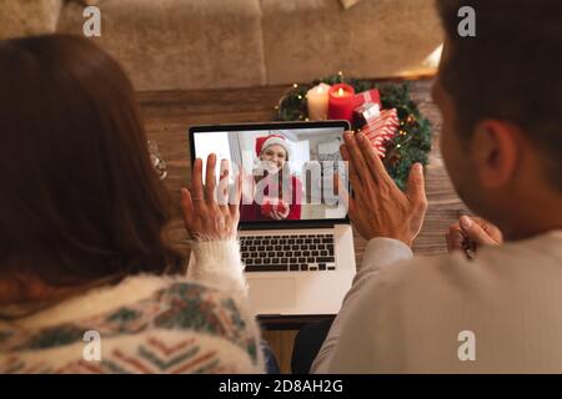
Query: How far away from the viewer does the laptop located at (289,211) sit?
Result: The scene depth at the laptop located at (289,211) is 5.7 ft.
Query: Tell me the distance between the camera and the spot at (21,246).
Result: The estimated depth of the spot at (21,246) from the camera is 3.8 ft.
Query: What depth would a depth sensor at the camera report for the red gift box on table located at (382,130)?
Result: From where the picture was taken, the red gift box on table located at (382,130) is about 6.0 ft away.
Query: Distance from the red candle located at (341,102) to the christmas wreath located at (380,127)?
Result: Between the christmas wreath located at (380,127) and the red candle located at (341,102), the distance is 0.3 ft.
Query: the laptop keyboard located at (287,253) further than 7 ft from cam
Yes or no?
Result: No
